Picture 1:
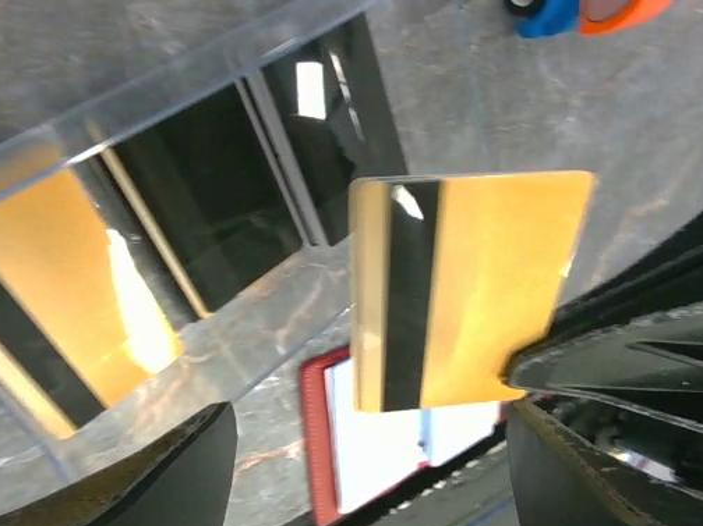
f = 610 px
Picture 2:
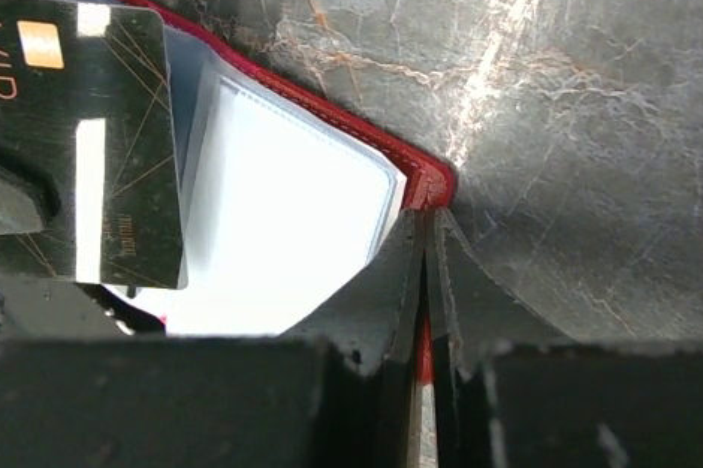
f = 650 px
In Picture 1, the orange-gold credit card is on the right.
